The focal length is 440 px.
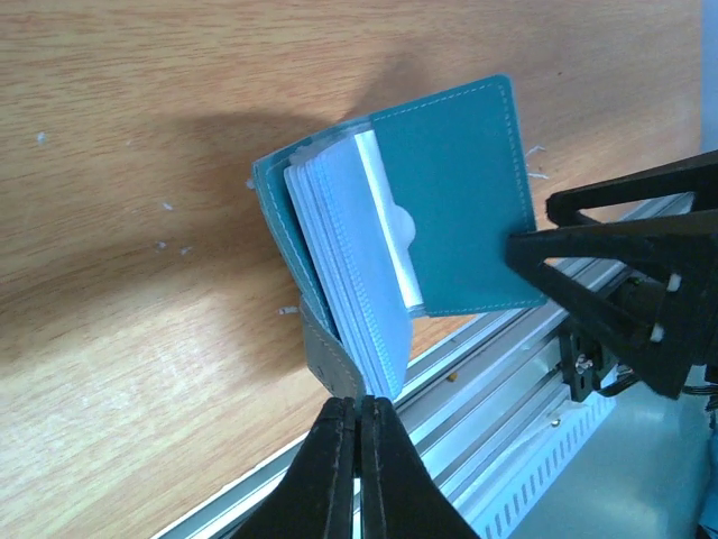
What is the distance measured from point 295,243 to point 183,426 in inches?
3.38

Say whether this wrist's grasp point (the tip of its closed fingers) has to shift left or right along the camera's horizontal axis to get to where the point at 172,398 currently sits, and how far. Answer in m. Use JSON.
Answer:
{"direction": "left", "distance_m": 0.068}

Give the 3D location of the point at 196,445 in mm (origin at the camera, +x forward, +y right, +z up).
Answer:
(168, -61, -69)

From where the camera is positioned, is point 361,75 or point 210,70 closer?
point 210,70

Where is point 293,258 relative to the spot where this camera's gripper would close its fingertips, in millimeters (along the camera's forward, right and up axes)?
(44, -20, 36)

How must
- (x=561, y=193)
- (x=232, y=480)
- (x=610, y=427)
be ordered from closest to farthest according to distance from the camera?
(x=232, y=480) < (x=561, y=193) < (x=610, y=427)

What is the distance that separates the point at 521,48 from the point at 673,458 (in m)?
0.529

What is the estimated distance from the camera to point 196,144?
0.519 feet

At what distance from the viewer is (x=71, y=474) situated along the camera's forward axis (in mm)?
143

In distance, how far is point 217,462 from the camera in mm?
174

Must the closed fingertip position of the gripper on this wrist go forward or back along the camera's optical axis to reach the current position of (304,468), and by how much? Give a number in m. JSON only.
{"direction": "back", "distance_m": 0.032}

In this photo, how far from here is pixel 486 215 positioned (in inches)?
7.19

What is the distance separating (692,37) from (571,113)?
0.900 ft

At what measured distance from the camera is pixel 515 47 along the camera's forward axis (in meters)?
0.270

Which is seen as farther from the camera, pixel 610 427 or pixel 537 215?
pixel 610 427

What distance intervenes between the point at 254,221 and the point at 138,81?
0.062 m

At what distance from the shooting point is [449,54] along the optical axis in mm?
235

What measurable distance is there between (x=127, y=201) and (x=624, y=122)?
1.307 ft

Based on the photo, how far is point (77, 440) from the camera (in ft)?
0.469

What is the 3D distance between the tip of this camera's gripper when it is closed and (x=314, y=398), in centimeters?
11.0

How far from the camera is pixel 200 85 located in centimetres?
15.7

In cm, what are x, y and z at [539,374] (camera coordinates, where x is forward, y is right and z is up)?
(32.0, 13.4, -7.9)

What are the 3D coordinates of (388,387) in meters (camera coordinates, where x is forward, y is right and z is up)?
(0.154, 0.012, -0.043)

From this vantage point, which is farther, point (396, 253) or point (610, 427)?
point (610, 427)

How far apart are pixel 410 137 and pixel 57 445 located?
16.4 centimetres

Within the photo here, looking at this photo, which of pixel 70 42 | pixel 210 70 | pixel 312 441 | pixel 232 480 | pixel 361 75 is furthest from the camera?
pixel 361 75

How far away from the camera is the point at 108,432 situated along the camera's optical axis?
14.8 cm
